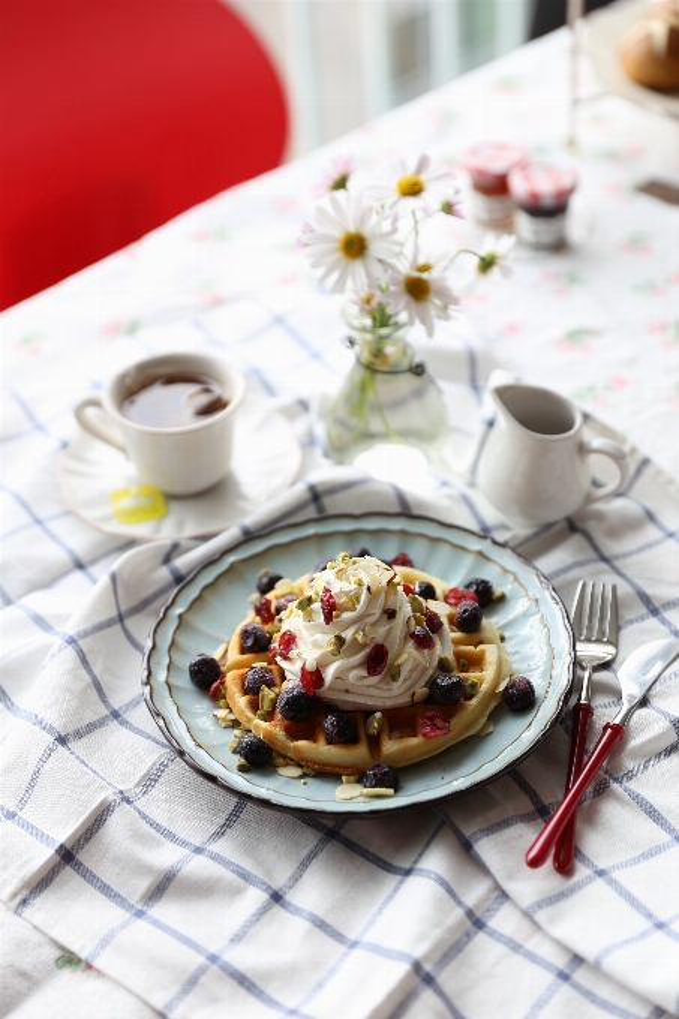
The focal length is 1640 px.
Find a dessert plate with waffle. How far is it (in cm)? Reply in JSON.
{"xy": [358, 664], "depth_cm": 79.7}
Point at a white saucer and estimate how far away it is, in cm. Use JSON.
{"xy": [185, 514], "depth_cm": 98.3}
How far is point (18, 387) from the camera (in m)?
1.10
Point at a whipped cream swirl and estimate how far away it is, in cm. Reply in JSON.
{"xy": [360, 636], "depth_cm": 79.1}
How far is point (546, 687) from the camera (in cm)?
81.5
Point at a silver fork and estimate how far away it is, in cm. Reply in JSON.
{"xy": [589, 658], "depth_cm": 86.1}
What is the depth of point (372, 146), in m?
1.34
